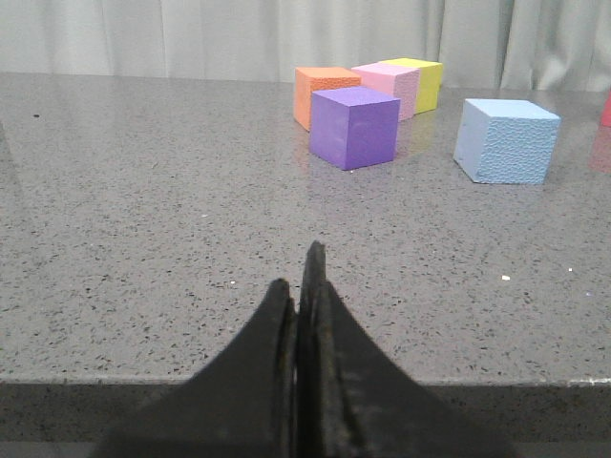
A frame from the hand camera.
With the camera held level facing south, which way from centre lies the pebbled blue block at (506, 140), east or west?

west

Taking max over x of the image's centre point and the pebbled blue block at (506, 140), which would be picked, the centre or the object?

the object

